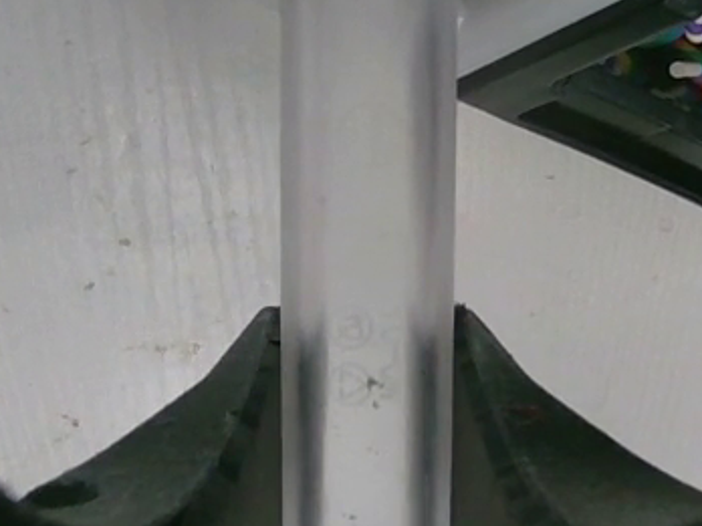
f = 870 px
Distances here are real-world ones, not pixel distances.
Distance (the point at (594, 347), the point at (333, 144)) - 0.182 meters
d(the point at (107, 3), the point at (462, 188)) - 0.104 meters
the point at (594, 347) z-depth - 0.279 meters
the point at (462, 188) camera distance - 0.240 meters
